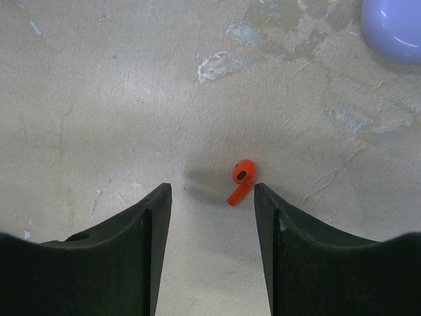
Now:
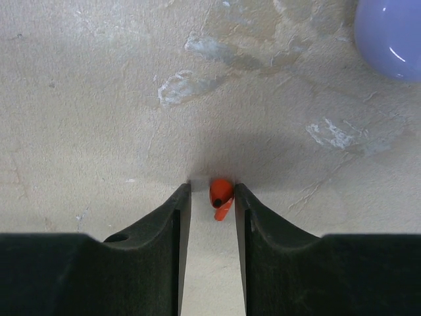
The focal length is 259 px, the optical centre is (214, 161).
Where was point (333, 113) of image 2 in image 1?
[346, 99]
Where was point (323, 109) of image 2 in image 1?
[338, 94]
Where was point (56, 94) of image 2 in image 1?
[116, 64]
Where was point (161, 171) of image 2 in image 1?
[187, 145]
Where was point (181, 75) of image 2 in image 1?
[219, 55]
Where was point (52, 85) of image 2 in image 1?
[115, 57]
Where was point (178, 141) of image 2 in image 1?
[207, 116]
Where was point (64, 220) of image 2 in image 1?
[85, 193]
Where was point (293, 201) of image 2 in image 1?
[308, 192]
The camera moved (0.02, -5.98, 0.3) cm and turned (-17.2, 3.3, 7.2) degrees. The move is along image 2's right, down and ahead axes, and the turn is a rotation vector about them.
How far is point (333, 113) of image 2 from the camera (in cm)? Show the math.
Same point in image 1: (346, 99)
Lens distortion: small
With the camera's turn undone = (346, 99) rotated by (17.2, -3.3, -7.2) degrees = (330, -7)
Disparity in y = -7 - 113 = -120 px
Pixels from centre = -7 - 161 = -168 px
Depth = (focal length * move down - pixels from centre * move ahead) / disparity = (259 * (-5.98) - (-168) * 0.3) / (-120) = (-1548.82 - (-50.4)) / (-120) = -1498.42 / (-120) = 12.5 cm
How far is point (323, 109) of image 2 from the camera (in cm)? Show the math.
Same point in image 1: (338, 94)
Lens distortion: small
With the camera's turn undone = (338, 94) rotated by (17.2, -3.3, -7.2) degrees = (321, -13)
Disparity in y = -13 - 109 = -122 px
Pixels from centre = -13 - 161 = -174 px
Depth = (focal length * move down - pixels from centre * move ahead) / disparity = (259 * (-5.98) - (-174) * 0.3) / (-122) = (-1548.82 - (-52.2)) / (-122) = -1496.62 / (-122) = 12.3 cm
